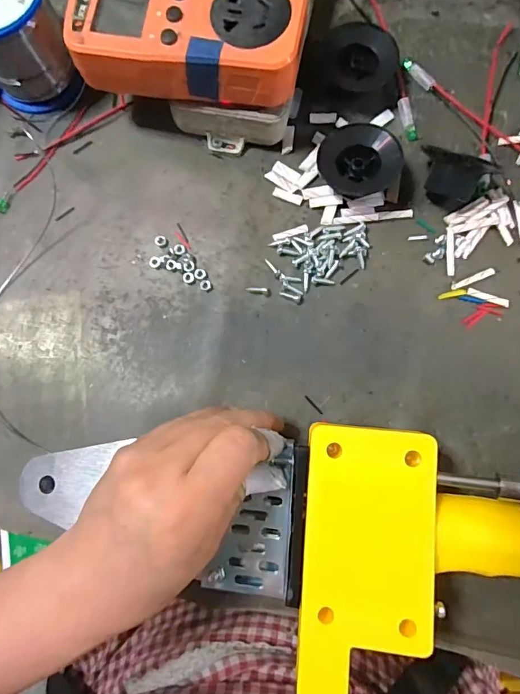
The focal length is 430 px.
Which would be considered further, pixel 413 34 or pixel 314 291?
pixel 413 34

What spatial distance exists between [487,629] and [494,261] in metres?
0.21

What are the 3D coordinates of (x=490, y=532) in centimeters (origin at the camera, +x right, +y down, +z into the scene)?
(10.8, 8.7, 21.2)

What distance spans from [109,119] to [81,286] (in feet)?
0.39

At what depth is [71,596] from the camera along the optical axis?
187mm

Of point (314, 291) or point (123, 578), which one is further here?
point (314, 291)

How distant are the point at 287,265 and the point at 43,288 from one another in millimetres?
159

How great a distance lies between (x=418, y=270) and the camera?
279 millimetres

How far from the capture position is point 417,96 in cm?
29.7

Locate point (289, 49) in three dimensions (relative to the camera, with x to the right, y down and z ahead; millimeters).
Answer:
(15, -155, 229)

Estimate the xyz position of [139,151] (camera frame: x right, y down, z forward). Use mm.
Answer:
(-82, -132, 289)

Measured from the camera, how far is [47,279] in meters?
0.28

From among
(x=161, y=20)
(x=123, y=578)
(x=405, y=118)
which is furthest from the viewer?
(x=405, y=118)

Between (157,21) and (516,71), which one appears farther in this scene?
(516,71)

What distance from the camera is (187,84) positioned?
0.24m

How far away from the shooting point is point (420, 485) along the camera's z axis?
0.21 metres

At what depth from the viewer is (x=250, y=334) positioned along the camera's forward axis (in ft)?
0.89

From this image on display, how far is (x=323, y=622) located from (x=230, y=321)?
6.59 inches

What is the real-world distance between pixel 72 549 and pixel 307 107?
0.30m

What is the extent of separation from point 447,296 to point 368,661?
0.814 feet

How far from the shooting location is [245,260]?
27.8 centimetres

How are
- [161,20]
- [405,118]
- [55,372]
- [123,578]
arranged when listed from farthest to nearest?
[405,118] → [55,372] → [161,20] → [123,578]

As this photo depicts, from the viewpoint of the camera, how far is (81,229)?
0.932 feet
